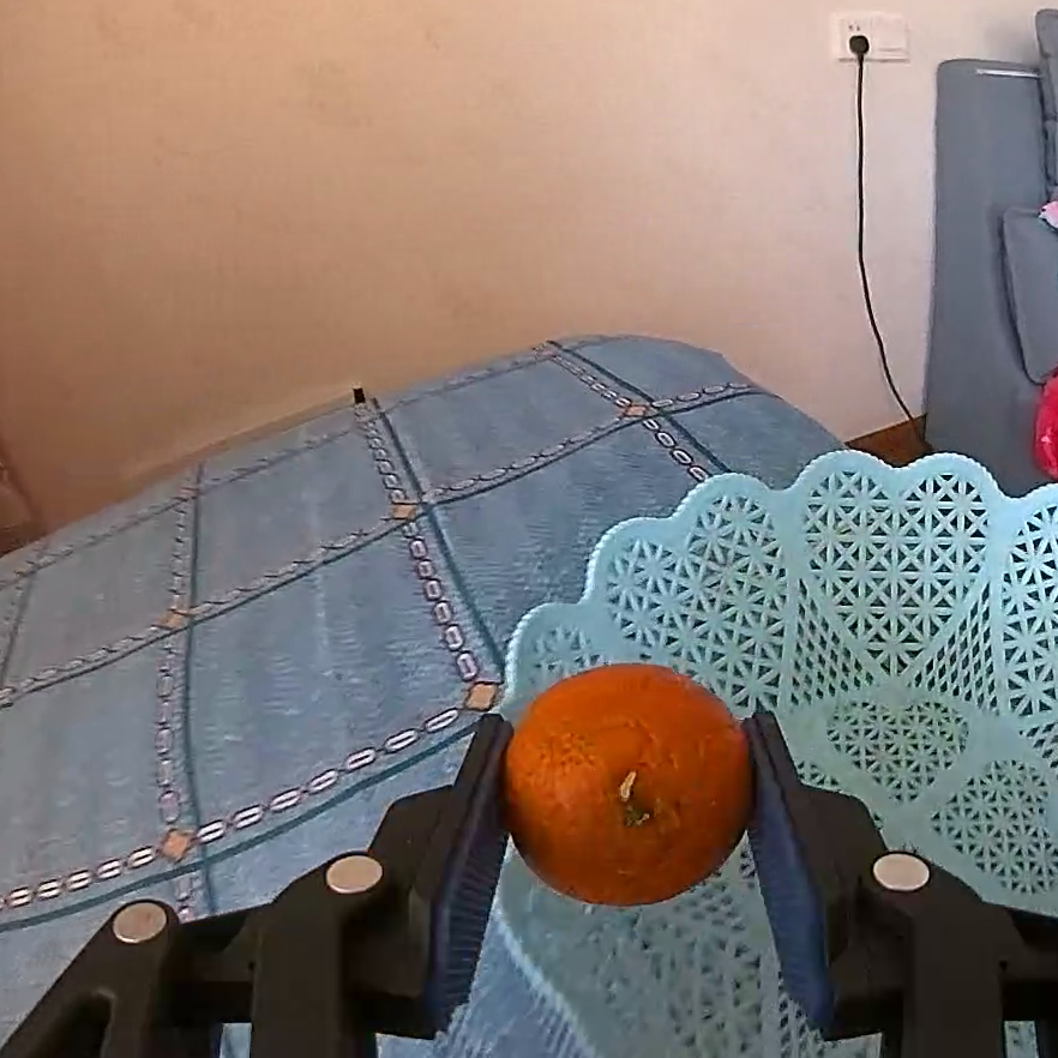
nearer the camera? the large orange seen at x=624, y=773 or the blue patterned cloth
Answer: The large orange
Set the gripper width for the large orange seen at x=624, y=773: how wide is it in m?
Answer: 0.036 metres
Camera-to-light blue lattice basket range in m?
Answer: 0.228 metres
How far off is the blue patterned cloth seen at x=185, y=697 from the large orange seen at x=624, y=773 in m?
Answer: 0.247 metres
